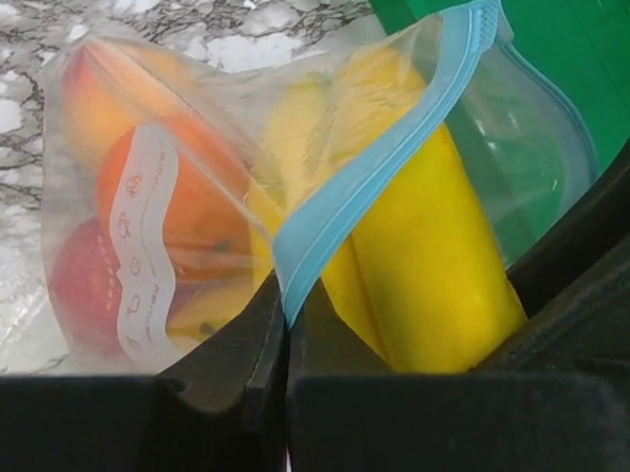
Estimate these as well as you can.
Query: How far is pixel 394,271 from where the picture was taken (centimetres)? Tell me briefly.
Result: Pixel 394,271 is at a depth of 14.0 cm.
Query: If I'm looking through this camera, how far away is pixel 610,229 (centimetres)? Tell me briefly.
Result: The camera is separated from pixel 610,229 by 14.9 cm.
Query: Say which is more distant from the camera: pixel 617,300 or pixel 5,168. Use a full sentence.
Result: In terms of distance to the camera, between pixel 617,300 and pixel 5,168 the larger belongs to pixel 5,168.
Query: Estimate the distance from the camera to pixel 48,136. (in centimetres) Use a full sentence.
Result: From the viewpoint of this photo, pixel 48,136 is 33.4 cm away.
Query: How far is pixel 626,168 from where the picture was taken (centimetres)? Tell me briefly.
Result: The z-distance from the camera to pixel 626,168 is 14.5 cm.
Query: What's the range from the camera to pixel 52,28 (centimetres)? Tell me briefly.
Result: The photo places pixel 52,28 at a depth of 34.7 cm.
